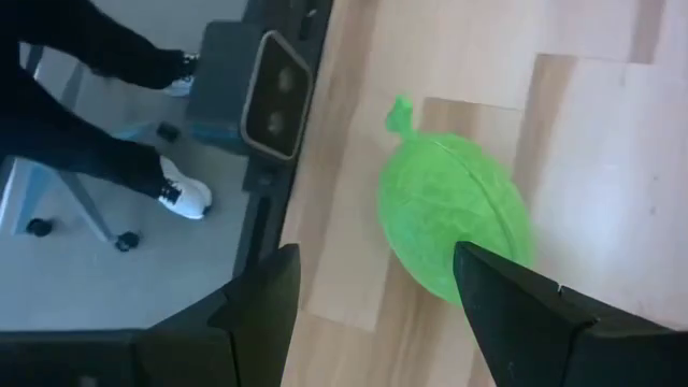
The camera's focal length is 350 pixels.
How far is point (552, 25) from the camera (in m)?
0.150
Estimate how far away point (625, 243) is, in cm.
13.8
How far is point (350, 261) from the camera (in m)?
0.163
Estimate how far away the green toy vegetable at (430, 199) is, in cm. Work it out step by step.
True size ≈ 4.6 cm
Edge pixels: (383, 227), (498, 162)
Apparent size = √((498 − 383)² + (227 − 162)²) = 132 px
Depth = focal length × true size ÷ apparent size = 350 × 4.6 ÷ 132 = 12.2 cm
